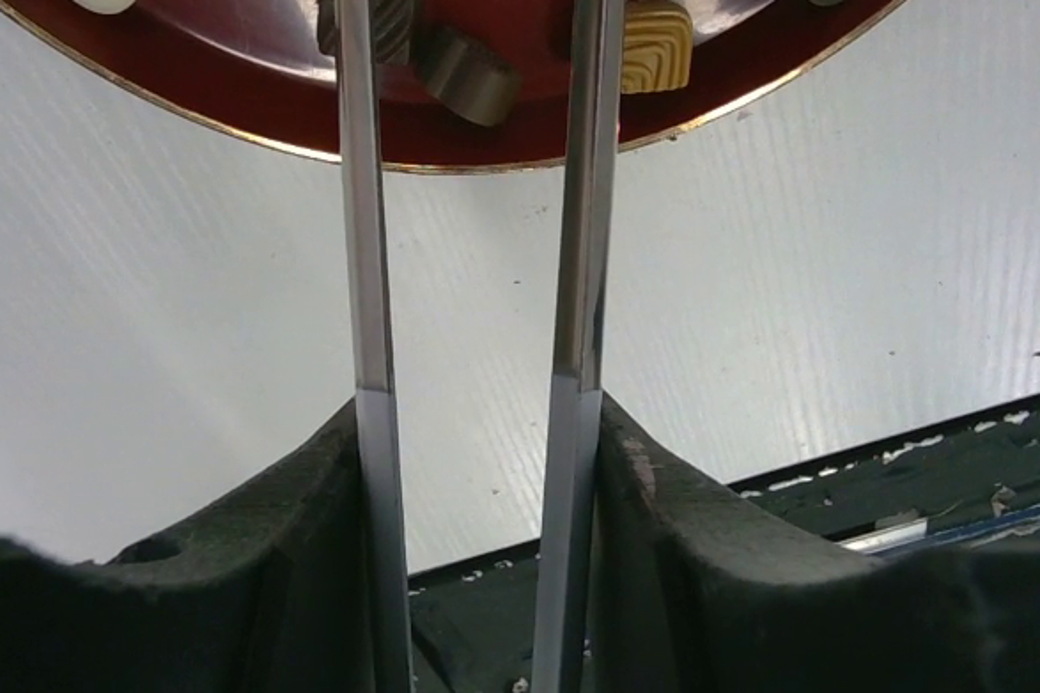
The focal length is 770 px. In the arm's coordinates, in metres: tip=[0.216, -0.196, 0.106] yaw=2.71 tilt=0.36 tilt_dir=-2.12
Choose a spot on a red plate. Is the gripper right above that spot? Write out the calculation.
Red plate: at (211, 50)
Going straight down, the gripper lands at: (469, 199)
Offset right in the picture ≈ -0.067 m
Offset up in the picture ≈ 0.047 m
Picture right, in the arm's axes = (cos(yaw), sin(yaw)) = (cos(2.71), sin(2.71)) = (-0.908, 0.418)
Picture up, in the arm's axes = (-sin(yaw), cos(yaw)) = (-0.418, -0.908)
Move = offset right × picture right + offset up × picture up = -0.067 × (-0.908, 0.418) + 0.047 × (-0.418, -0.908) = (0.041, -0.071) m
Target = tip + move = (0.216, -0.196) + (0.041, -0.071) = (0.257, -0.267) m
Distance to move = √(0.041² + (-0.071)²) = 0.082 m
Lined up (within 0.02 m)? 0.082 ≥ 0.02, so no
